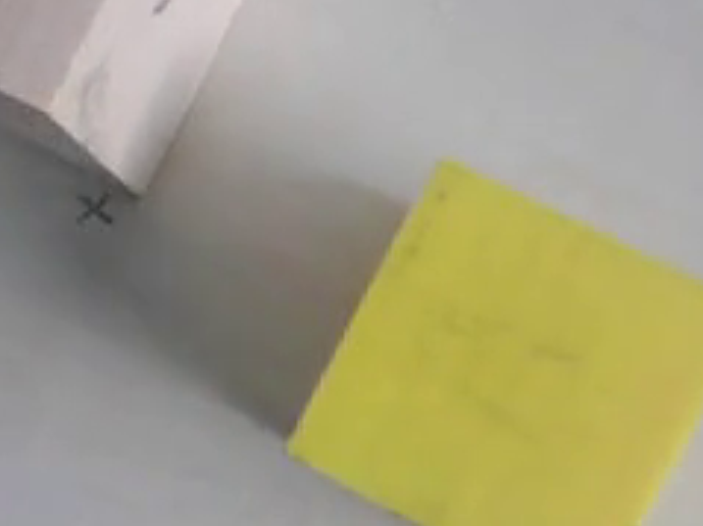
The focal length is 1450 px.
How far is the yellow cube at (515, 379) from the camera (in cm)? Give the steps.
Real span ≈ 5.9 cm
Edge pixels: (362, 301), (673, 461)
Span in the image = √((673 - 362)² + (461 - 301)²) = 350 px
Distance from the camera = focal length · real span / span in the image = 1450 · 5.9 / 350 = 24.4 cm
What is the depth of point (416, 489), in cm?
25.4
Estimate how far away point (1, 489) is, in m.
0.329
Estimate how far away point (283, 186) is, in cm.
32.2
